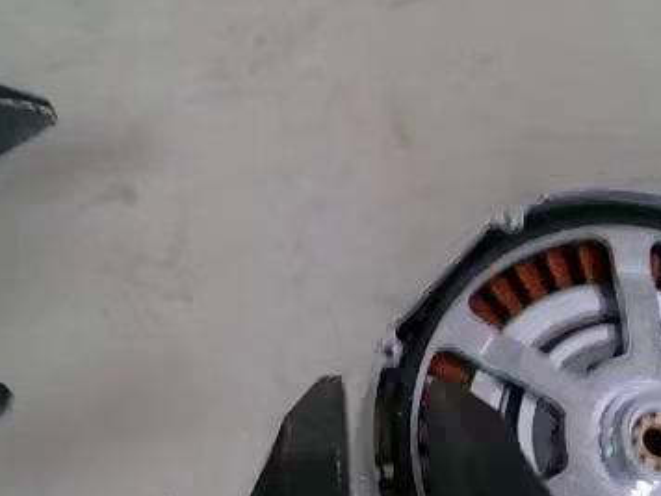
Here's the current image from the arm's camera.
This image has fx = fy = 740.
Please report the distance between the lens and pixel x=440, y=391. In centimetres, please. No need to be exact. 9cm
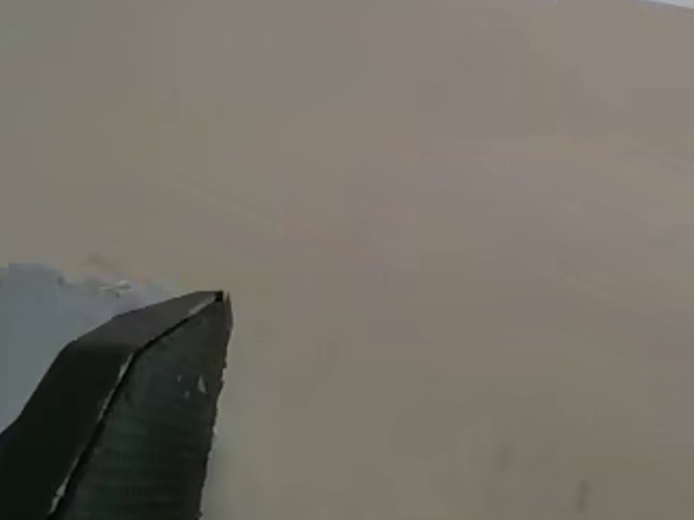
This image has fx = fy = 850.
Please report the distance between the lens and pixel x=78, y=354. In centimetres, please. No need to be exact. 8cm
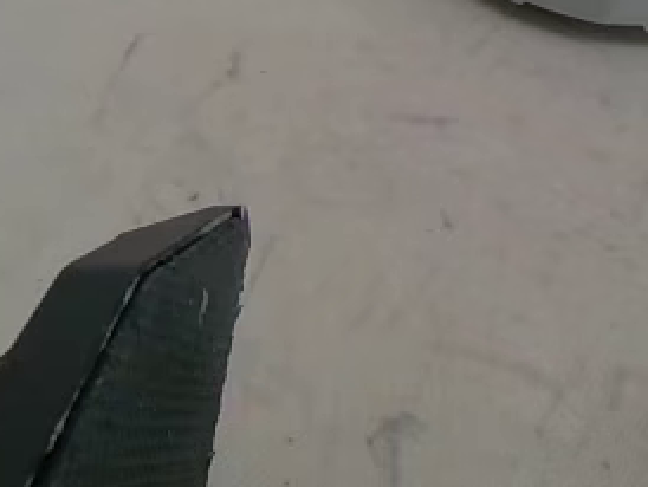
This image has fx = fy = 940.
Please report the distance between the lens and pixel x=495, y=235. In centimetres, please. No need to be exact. 16cm
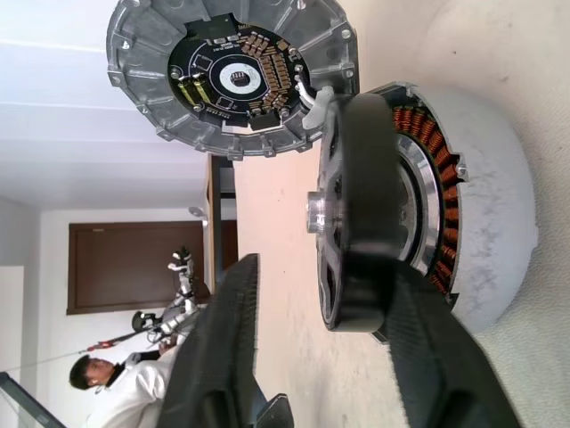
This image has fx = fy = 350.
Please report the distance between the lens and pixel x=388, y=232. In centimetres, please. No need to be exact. 8cm
